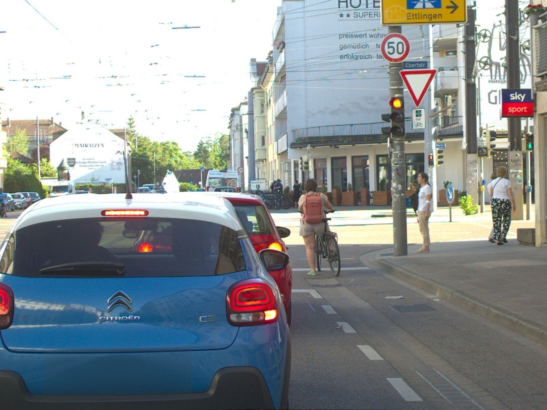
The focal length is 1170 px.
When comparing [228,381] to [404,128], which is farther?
[404,128]

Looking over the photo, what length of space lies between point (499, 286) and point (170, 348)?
10.6 meters

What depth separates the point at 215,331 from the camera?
566 centimetres

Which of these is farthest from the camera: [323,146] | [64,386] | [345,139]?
[323,146]

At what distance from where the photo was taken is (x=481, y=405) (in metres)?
8.45

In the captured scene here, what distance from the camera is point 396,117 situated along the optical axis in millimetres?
74194

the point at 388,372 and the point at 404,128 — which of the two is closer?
the point at 388,372

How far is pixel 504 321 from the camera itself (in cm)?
1263

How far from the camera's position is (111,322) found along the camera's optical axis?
556cm

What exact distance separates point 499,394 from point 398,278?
34.8 feet

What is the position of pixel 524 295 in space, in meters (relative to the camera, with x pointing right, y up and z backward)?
(3.12, -1.11, -14.48)

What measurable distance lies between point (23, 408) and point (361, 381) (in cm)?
430

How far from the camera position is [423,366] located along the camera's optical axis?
10254 millimetres

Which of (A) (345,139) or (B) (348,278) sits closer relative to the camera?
(B) (348,278)

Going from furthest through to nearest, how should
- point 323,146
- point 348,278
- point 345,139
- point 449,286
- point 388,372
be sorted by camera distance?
1. point 323,146
2. point 345,139
3. point 348,278
4. point 449,286
5. point 388,372

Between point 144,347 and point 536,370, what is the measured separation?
4.99 metres

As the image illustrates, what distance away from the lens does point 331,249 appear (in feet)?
69.7

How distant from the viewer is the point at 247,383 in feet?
18.2

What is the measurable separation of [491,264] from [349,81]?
182 feet

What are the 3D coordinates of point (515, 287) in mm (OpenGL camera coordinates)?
(3202, -1083, -15481)

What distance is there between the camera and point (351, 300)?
53.1 feet

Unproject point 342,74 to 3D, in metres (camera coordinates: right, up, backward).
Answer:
(4.36, 8.16, -73.85)

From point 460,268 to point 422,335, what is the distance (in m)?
6.96
